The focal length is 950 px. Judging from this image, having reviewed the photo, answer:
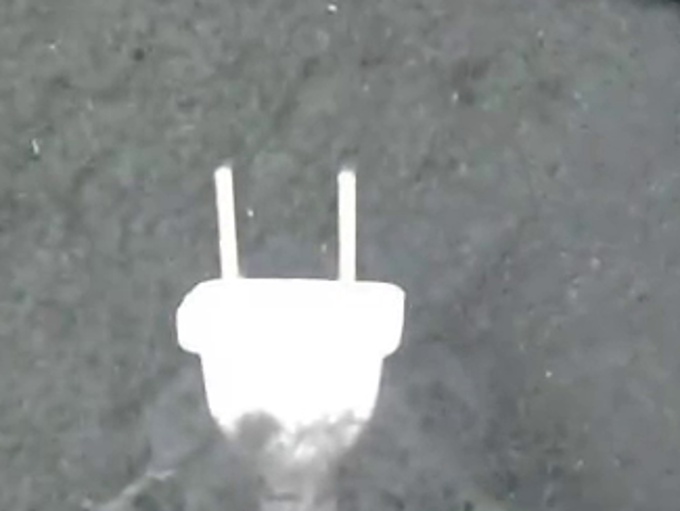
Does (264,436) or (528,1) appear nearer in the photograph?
(264,436)

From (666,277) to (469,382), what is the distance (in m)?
0.039

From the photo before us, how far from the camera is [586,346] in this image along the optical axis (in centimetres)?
16.1

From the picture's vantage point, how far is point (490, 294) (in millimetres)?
161

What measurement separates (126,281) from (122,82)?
3.3cm

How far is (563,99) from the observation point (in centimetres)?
16.7

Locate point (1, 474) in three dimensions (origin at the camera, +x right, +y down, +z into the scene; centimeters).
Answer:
(-5.3, 3.5, 15.0)

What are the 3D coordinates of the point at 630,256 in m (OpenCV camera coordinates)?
(0.050, 0.000, 0.164)

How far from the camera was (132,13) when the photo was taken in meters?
0.163

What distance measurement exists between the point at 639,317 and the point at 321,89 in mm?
67

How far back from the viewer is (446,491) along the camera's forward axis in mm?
109

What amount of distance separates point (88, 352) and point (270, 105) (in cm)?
5.1

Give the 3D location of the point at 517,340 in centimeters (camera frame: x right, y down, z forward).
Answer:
(3.0, 1.4, 16.0)

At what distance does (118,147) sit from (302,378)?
0.068 metres

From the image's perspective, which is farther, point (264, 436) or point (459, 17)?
point (459, 17)

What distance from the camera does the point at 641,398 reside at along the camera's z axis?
16.0 centimetres

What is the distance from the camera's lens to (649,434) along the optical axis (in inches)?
6.27

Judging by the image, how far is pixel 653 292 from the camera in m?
0.163

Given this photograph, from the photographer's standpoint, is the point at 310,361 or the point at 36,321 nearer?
the point at 310,361

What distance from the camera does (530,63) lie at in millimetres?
168

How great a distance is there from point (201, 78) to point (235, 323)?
0.221 feet
